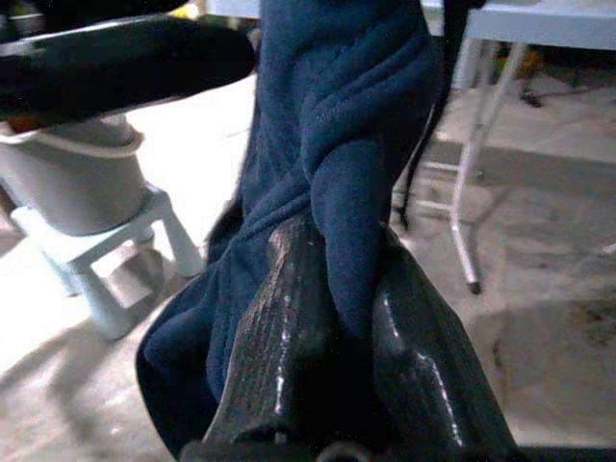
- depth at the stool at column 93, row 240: 87 cm
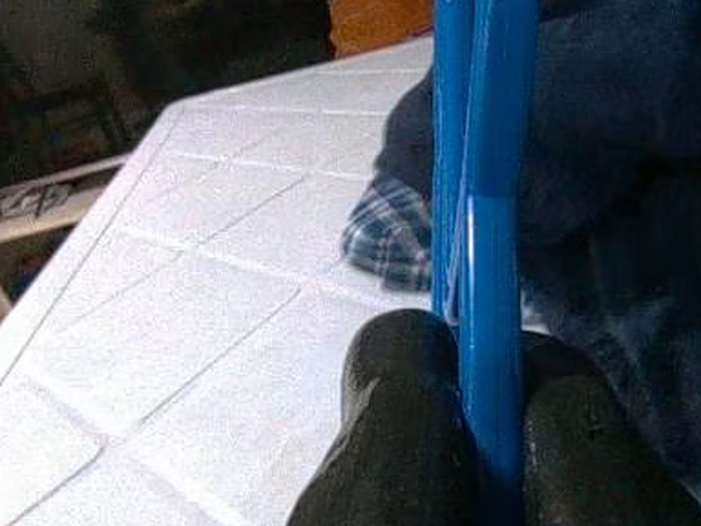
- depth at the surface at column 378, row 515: 6 cm
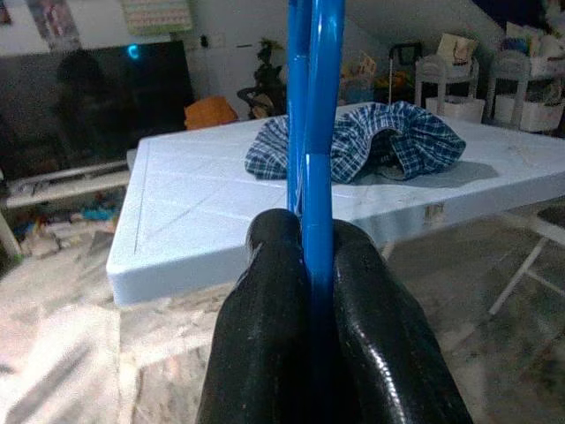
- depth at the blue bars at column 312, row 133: 8 cm
